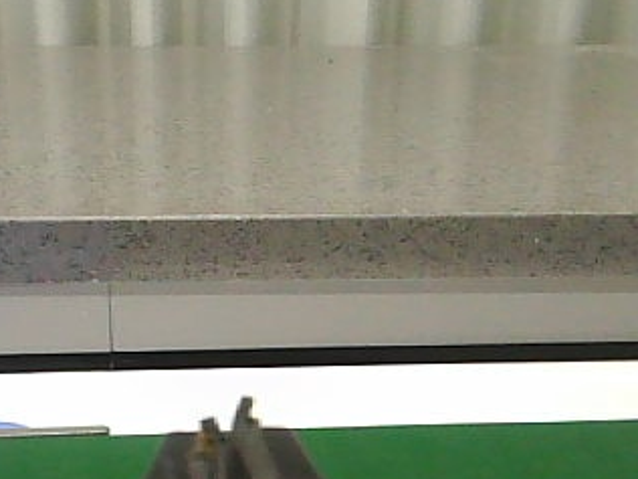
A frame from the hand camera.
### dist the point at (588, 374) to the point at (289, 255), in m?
0.181

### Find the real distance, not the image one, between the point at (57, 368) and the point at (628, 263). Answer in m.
0.324

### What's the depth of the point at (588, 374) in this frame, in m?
0.574

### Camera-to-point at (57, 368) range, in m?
0.549

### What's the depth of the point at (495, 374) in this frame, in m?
0.562

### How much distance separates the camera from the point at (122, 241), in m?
0.526

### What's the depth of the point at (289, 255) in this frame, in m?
0.544

